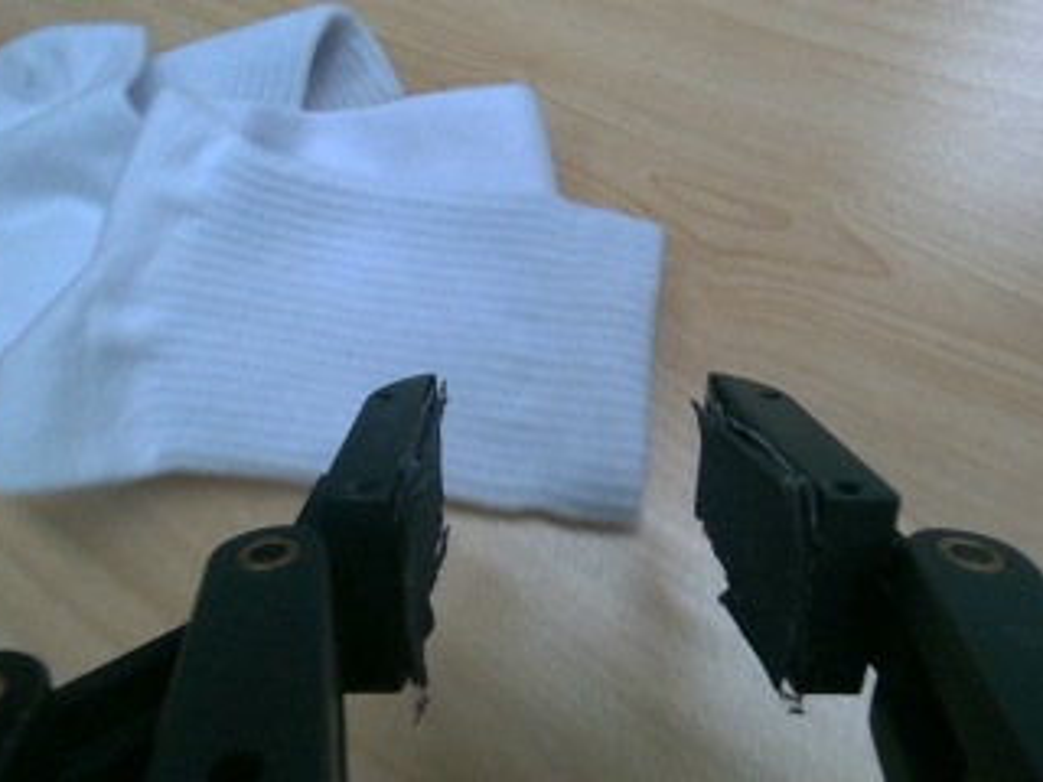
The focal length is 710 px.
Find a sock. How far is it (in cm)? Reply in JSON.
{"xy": [288, 285], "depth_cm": 16.5}
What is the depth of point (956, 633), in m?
0.058
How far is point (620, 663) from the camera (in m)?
0.137
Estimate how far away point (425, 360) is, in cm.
15.9
